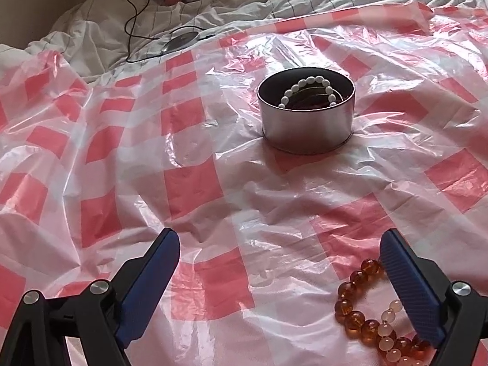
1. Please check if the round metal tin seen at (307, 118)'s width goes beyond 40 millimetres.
Yep
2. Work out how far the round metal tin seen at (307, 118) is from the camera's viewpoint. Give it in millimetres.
Approximately 234 millimetres
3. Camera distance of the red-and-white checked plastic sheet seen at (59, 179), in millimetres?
Approximately 246 millimetres
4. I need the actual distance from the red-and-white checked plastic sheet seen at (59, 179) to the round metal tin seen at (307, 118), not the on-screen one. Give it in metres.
Approximately 0.289 metres
